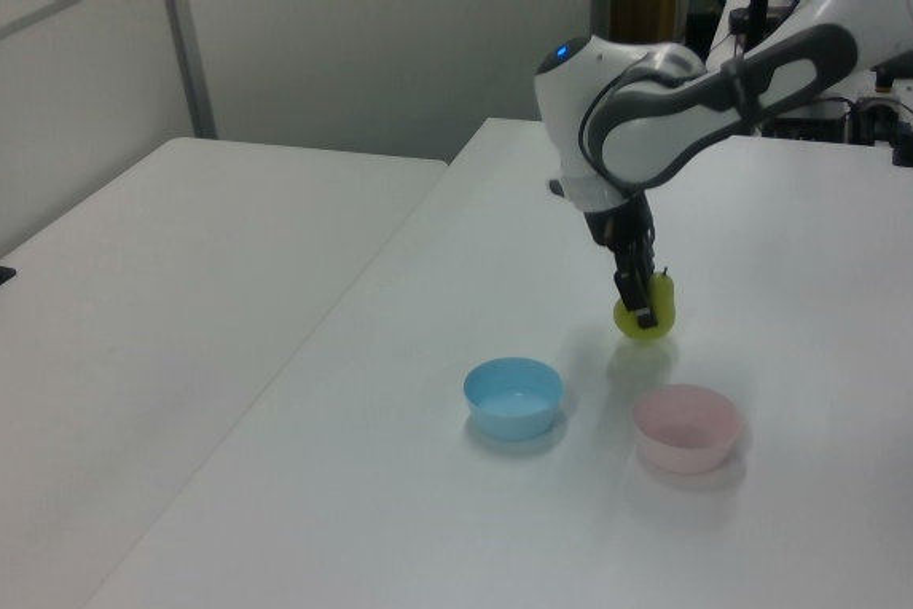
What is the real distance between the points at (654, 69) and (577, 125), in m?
0.10
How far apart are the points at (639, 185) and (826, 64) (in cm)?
20.5
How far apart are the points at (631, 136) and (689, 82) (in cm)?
10.8
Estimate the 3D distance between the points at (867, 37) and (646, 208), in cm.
32.3
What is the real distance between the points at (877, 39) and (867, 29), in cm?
1.4
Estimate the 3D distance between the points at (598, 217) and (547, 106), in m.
0.15
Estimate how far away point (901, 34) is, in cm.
86.6
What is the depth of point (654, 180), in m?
0.98
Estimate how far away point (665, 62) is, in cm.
100.6
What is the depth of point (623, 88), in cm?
98.5
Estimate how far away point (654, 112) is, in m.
0.94
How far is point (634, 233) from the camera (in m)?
1.14
